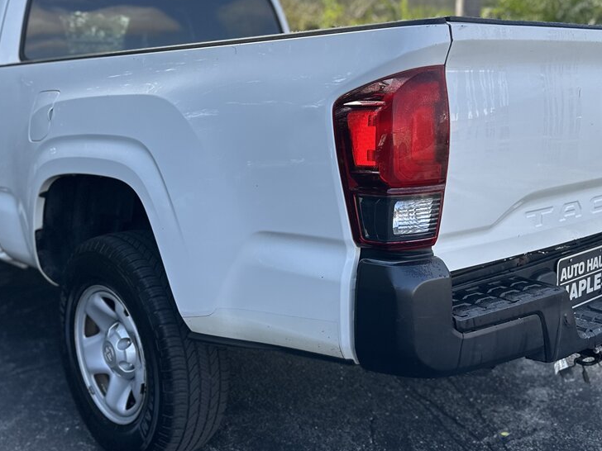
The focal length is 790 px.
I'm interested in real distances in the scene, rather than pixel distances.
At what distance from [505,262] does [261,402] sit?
1464mm

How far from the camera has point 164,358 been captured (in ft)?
8.47

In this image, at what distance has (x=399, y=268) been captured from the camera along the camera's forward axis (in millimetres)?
2013

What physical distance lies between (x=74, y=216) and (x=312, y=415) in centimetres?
129

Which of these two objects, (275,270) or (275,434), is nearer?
(275,270)

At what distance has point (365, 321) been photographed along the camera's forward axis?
6.73 ft

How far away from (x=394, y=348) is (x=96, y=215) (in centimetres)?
167

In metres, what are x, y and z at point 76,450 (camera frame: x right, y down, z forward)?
(-0.87, 0.88, 3.06)

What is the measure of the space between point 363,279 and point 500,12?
32.9 feet

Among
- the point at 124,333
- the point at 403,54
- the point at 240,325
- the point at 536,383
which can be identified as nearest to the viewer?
the point at 403,54

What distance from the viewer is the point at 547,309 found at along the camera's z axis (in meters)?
2.27

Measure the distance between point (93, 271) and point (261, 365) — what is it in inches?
50.4

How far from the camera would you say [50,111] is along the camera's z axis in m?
3.05

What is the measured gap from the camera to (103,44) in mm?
3958

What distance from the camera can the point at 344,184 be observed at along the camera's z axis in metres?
2.06

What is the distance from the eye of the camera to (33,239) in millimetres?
3272

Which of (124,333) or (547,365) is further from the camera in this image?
(547,365)

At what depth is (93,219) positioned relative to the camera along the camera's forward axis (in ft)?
10.7

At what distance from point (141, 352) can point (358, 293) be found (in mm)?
1007

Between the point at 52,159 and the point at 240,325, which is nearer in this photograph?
the point at 240,325

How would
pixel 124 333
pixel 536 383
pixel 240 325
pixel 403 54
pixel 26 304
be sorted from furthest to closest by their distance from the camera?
1. pixel 26 304
2. pixel 536 383
3. pixel 124 333
4. pixel 240 325
5. pixel 403 54

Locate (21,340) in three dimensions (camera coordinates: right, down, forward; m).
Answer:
(-1.54, 0.64, 4.32)

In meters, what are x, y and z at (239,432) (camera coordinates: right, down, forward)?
(-0.25, 0.83, 3.19)
